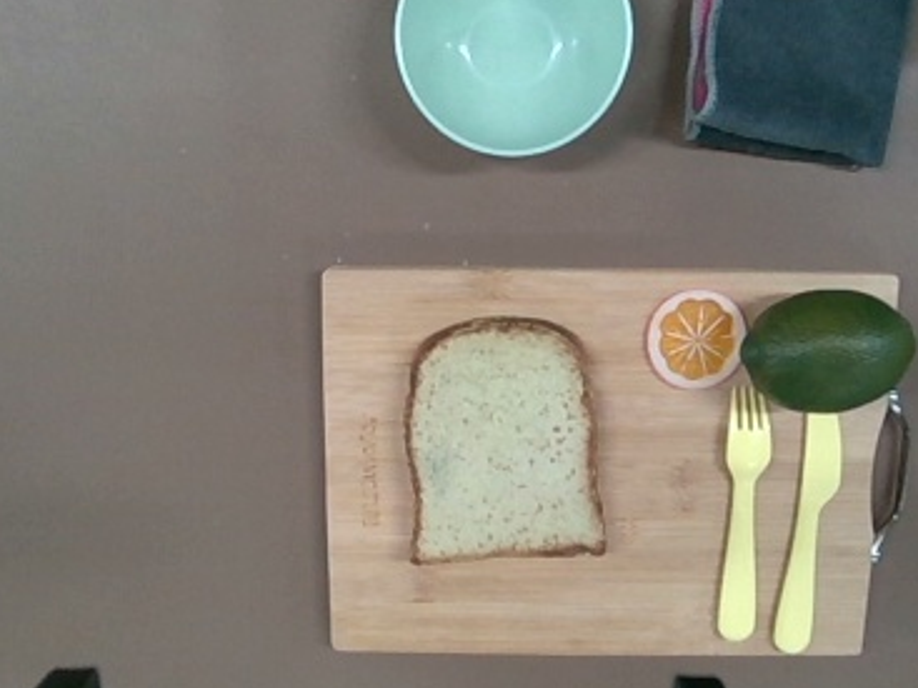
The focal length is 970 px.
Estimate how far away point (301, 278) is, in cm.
56.8
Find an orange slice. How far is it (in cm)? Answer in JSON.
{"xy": [699, 328], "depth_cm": 55.1}
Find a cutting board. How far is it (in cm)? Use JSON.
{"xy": [639, 599], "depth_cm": 59.1}
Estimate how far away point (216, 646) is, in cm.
61.7
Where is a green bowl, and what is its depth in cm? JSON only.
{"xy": [511, 6], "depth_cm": 52.3}
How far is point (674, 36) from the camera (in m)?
0.537
